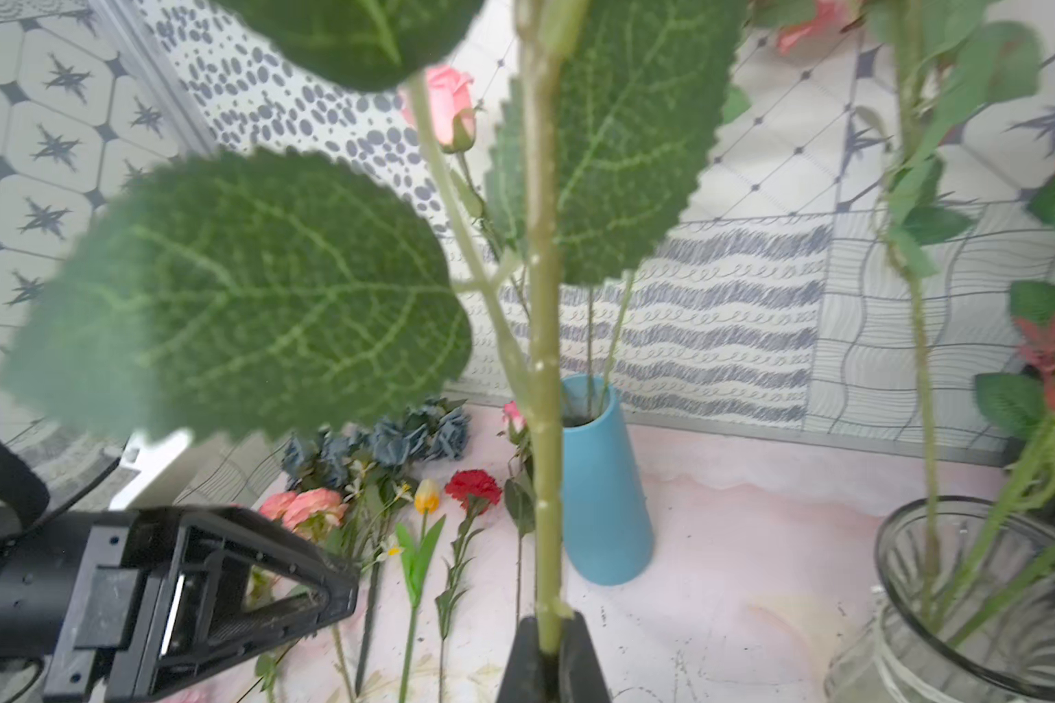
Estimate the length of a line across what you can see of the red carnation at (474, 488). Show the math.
True size ~ 6.9 cm
Endpoints: (446, 492), (498, 486)
Size in the image = sqrt((498 - 446)**2 + (492 - 486)**2) = 52 px
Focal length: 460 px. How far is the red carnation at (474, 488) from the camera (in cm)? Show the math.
Depth = focal length * true size / size in the image = 460 * 6.9 / 52 = 61.0 cm
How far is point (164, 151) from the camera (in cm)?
64.2
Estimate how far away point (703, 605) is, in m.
0.46
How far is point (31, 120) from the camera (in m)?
0.53
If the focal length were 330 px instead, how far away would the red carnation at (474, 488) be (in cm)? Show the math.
Depth = focal length * true size / size in the image = 330 * 6.9 / 52 = 43.8 cm
